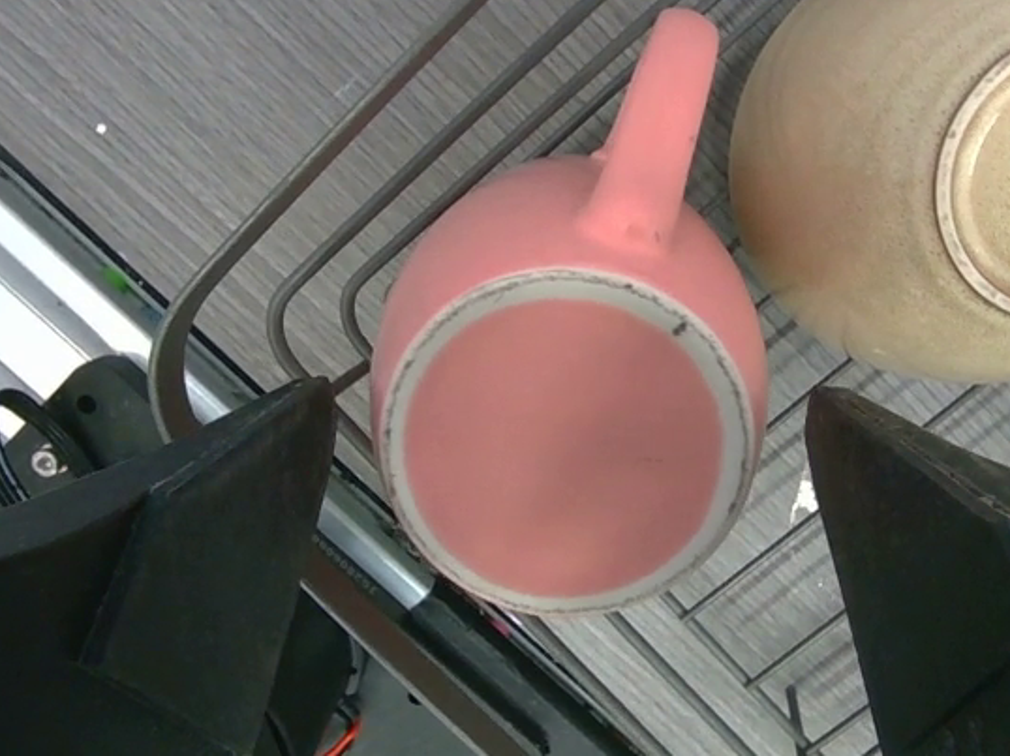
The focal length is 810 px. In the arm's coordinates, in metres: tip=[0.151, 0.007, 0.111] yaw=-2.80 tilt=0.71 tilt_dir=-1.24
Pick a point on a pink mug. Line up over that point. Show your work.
Pink mug: pixel (571, 366)
Where the gripper would land: (562, 407)
Error right in the picture: about 0.002 m
Error up in the picture: about 0.014 m
Picture right, in the arm's axes = (cos(yaw), sin(yaw)) = (cos(-2.80), sin(-2.80)) = (-0.942, -0.335)
Picture up, in the arm's axes = (-sin(yaw), cos(yaw)) = (0.335, -0.942)
Move = error right * picture right + error up * picture up = 0.002 * (-0.942, -0.335) + 0.014 * (0.335, -0.942) = (0.003, -0.014) m
Target = tip + move = (0.151, 0.007) + (0.003, -0.014) = (0.154, -0.007) m
Distance to move = sqrt(0.003^2 + (-0.014)^2) = 0.014 m
Lined up before moving (within 0.02 m)? 0.014 < 0.02, so yes
